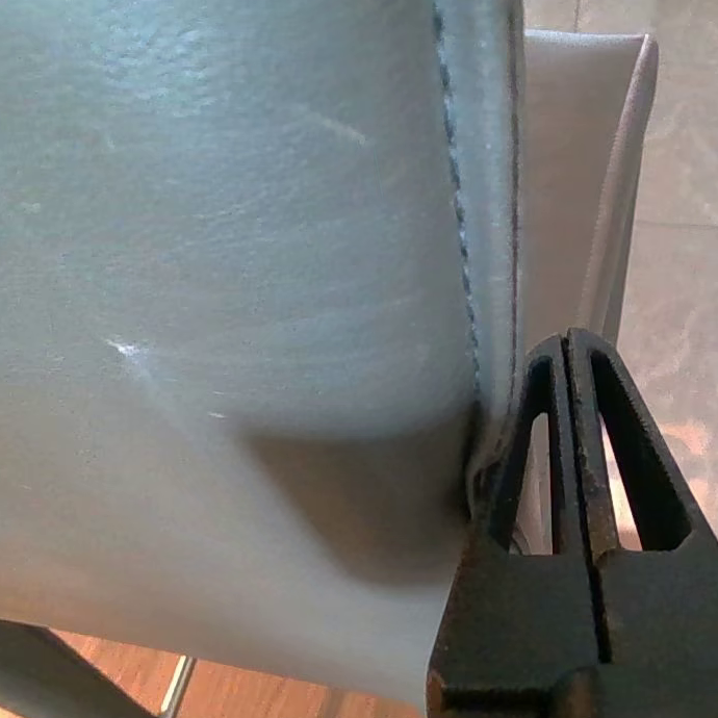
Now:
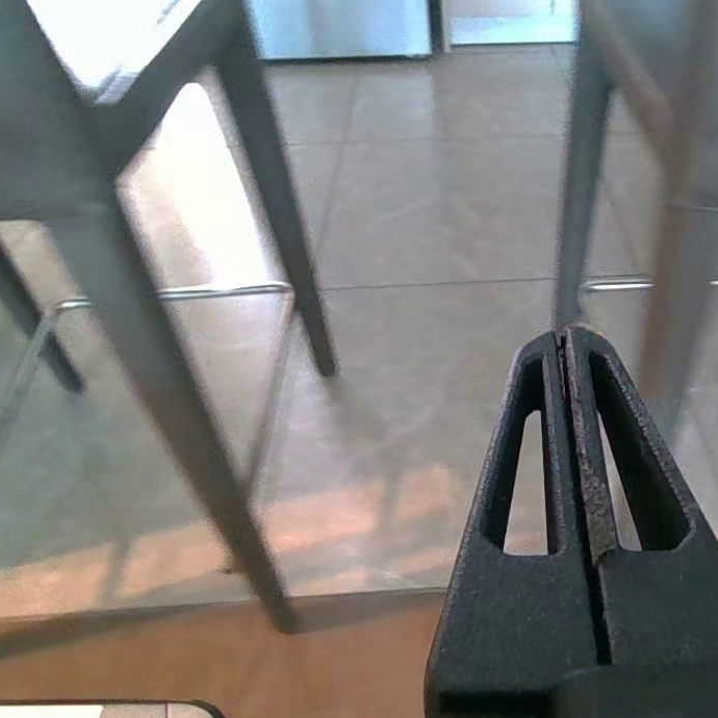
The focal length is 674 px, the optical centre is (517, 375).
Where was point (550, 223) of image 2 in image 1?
out of view
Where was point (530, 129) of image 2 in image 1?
out of view
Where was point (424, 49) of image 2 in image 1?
out of view
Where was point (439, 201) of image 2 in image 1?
[677, 134]
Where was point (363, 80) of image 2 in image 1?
out of view
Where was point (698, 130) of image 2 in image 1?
out of view
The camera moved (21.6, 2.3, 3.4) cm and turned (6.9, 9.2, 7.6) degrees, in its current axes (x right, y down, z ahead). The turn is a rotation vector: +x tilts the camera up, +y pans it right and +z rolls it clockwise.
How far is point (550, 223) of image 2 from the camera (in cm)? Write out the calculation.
Match in image 1: out of view, so can't triangulate
Depth ≈ 142.7 cm
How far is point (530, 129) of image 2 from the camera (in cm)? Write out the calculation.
Match in image 1: out of view, so can't triangulate
Depth ≈ 175.2 cm
